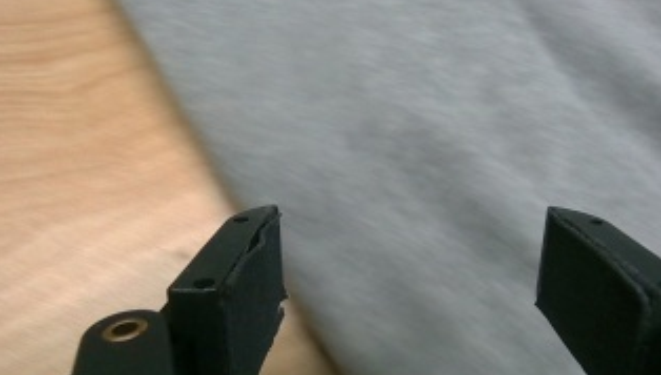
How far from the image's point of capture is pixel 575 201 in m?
0.154

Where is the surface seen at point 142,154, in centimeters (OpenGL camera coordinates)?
(-5.9, 1.0, -15.0)

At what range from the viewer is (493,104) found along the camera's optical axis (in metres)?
0.171

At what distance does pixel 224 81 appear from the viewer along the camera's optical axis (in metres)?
0.167

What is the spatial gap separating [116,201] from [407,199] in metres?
0.090

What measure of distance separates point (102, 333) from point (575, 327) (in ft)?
0.254

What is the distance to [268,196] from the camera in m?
0.146

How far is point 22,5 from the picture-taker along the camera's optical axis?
0.578ft

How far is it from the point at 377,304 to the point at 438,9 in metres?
0.130

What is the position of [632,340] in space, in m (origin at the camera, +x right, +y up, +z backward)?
(0.045, -0.022, -0.063)

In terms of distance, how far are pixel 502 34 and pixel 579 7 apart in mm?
45

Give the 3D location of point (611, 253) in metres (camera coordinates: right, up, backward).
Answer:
(0.046, -0.011, -0.071)

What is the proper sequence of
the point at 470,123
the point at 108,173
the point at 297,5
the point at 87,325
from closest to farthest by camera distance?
the point at 87,325, the point at 108,173, the point at 470,123, the point at 297,5

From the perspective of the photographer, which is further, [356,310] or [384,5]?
[384,5]

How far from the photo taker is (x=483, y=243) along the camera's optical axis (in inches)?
5.65

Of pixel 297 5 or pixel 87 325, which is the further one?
pixel 297 5

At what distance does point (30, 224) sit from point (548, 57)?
0.193m

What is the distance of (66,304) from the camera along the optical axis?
12.7 cm

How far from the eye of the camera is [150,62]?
6.62 inches

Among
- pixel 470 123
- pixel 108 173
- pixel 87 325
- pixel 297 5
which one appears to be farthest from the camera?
pixel 297 5

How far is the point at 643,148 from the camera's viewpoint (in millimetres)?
167

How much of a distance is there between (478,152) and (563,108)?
4.4 cm

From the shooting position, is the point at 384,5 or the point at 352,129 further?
the point at 384,5
